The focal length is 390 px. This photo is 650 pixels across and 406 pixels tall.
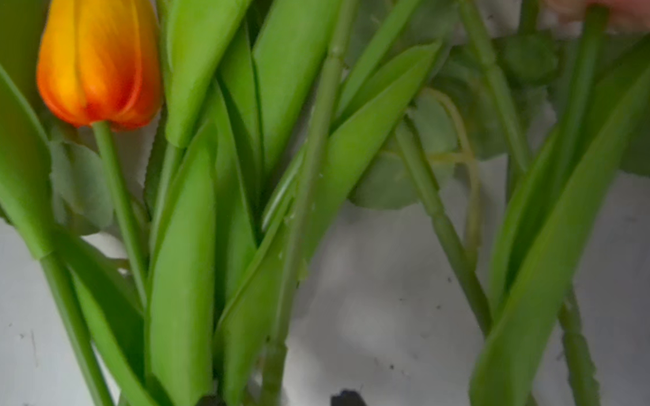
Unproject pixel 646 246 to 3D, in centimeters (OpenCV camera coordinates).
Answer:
(9.4, 1.2, 12.9)

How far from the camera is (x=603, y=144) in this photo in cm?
9.6

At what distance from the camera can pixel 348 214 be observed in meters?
0.130

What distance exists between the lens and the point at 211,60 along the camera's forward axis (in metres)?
0.096

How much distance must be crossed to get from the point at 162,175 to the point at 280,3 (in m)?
0.054

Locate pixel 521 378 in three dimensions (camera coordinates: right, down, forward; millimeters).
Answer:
(43, 37, 95)

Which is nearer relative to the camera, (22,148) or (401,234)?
(22,148)

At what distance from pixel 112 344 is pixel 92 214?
3.8 centimetres

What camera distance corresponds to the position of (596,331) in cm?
12.9

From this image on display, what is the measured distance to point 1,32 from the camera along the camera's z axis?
98 millimetres

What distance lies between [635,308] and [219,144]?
0.429 ft

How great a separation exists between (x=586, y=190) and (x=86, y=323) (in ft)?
0.433

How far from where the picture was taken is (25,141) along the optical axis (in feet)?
0.317

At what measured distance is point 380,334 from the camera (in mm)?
130

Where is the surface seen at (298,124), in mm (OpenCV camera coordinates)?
(-9, -22, 115)

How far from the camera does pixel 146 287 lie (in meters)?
0.105

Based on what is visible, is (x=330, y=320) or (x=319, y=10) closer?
(x=319, y=10)

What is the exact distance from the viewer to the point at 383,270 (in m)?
0.130

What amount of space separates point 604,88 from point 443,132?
36 mm

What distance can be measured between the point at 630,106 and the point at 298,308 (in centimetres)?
10.0
